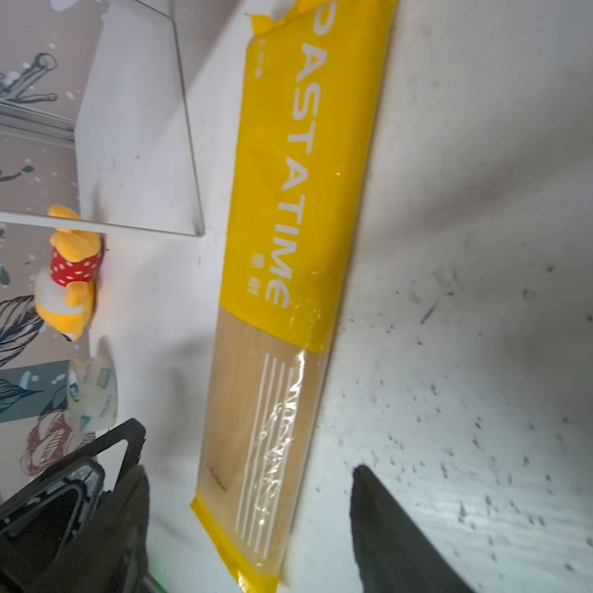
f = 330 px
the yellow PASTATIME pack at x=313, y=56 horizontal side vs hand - right
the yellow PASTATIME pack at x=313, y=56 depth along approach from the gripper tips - 11.9 cm
